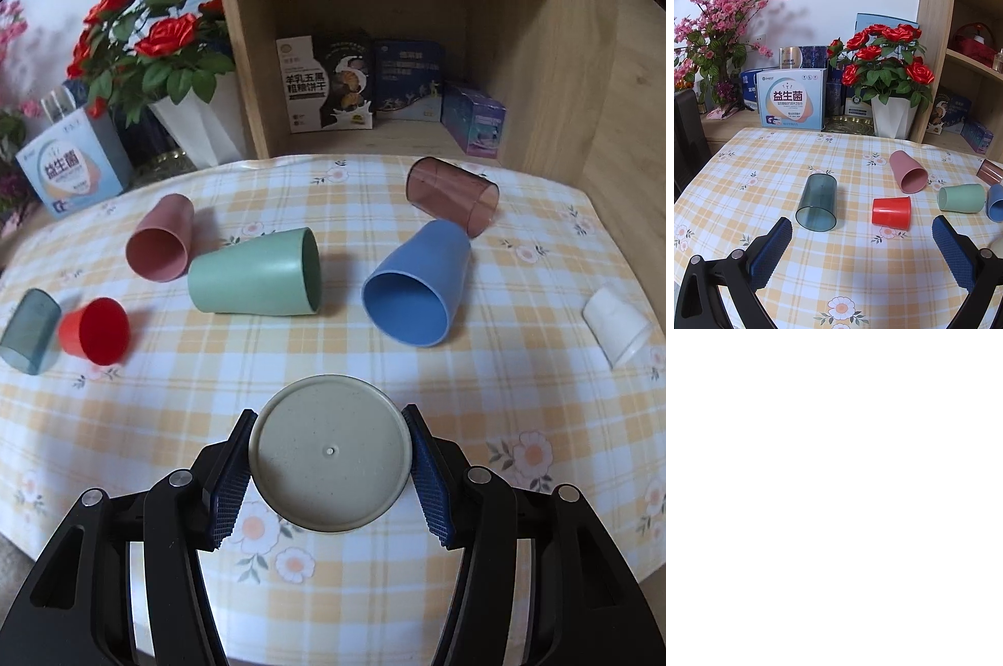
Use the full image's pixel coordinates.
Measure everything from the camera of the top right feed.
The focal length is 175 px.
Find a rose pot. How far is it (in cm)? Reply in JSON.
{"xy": [892, 115], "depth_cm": 53.2}
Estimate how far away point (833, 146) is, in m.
0.53
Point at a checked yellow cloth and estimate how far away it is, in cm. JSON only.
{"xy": [834, 262], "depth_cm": 24.9}
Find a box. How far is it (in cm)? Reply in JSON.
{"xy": [790, 101], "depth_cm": 58.5}
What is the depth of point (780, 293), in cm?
18.9
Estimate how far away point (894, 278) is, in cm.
23.7
